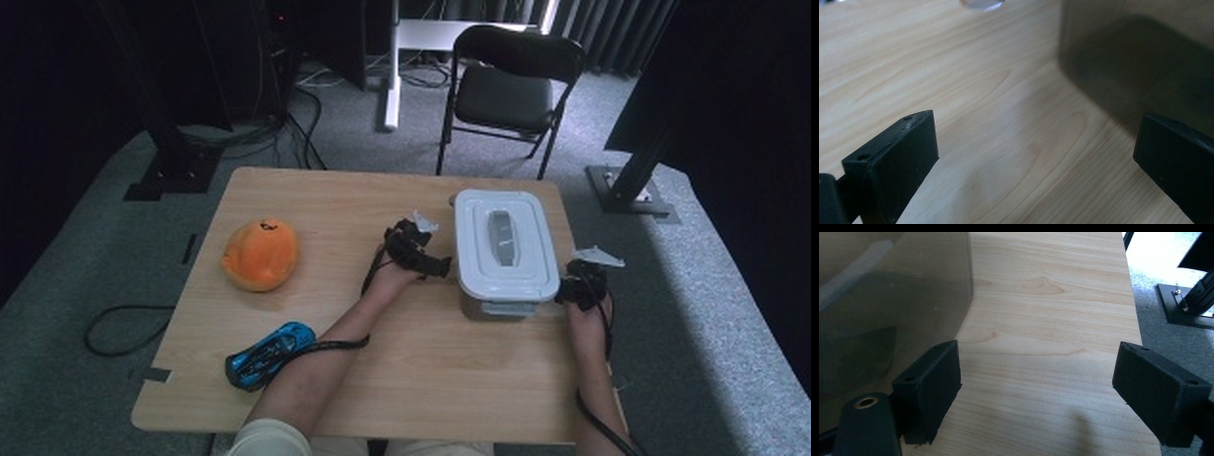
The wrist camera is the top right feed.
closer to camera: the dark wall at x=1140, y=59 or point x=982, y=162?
Point x=982, y=162.
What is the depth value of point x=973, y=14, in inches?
7.9 in.
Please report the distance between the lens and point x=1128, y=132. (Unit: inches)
5.3 in.
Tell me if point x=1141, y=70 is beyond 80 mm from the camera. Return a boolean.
True
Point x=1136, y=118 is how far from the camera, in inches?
5.5 in.
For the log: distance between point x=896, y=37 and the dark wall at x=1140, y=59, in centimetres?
21.6 cm.
